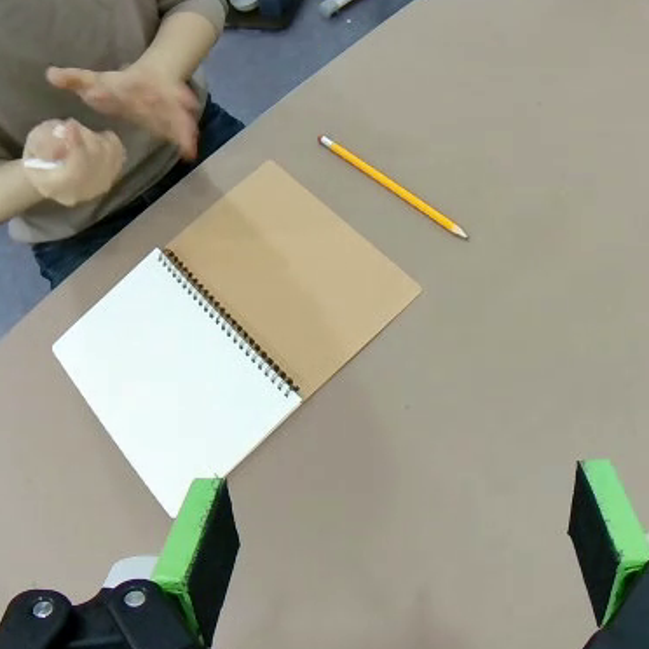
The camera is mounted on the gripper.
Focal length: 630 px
How broad is the notebook at pixel [238, 318]? Report lengths in centimeters. A rough figure will do.
Answer: Approximately 28 centimeters
